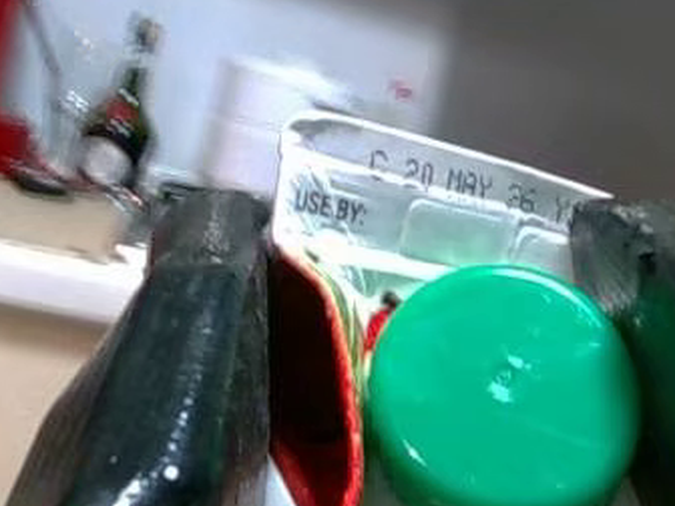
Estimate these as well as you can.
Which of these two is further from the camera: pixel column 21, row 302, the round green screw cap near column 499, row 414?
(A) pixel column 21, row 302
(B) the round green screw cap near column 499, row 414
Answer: (A) pixel column 21, row 302
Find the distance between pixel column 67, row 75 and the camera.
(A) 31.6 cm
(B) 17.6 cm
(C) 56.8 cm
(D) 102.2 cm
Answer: (D) 102.2 cm
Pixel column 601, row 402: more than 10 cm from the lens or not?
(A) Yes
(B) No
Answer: (B) No
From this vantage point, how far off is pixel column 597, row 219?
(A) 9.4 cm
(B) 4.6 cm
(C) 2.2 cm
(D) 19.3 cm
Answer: (A) 9.4 cm
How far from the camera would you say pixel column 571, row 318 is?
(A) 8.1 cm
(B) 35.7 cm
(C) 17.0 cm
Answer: (A) 8.1 cm
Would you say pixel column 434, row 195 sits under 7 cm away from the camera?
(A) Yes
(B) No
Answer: (B) No
